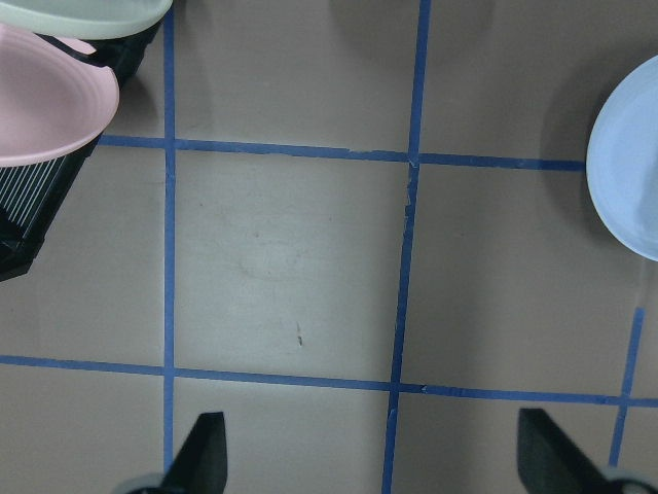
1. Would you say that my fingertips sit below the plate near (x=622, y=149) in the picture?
yes
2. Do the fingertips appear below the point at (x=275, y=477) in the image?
no
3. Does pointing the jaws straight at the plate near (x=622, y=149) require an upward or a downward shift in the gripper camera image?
up
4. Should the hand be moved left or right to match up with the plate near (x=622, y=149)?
right
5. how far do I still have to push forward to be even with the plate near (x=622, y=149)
31.5 centimeters
